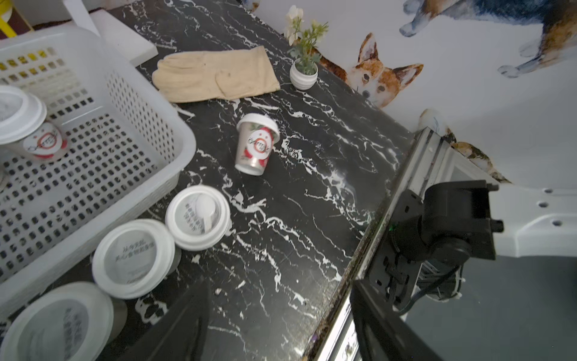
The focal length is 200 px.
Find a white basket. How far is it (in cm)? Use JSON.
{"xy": [65, 201], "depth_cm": 27.1}
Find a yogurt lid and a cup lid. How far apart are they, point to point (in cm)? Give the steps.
Yogurt lid: at (133, 258), depth: about 20.7 cm
Cup lid: at (197, 220), depth: about 23.4 cm
Difference in the image plane: about 6.3 cm
Depth difference = 23.4 - 20.7 = 2.7 cm
Distance = sqrt(difference in the image plane^2 + depth difference^2) = sqrt(6.3^2 + 2.7^2) = 6.9 cm
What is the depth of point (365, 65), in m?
0.509
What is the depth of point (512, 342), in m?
0.320
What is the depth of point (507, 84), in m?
0.376
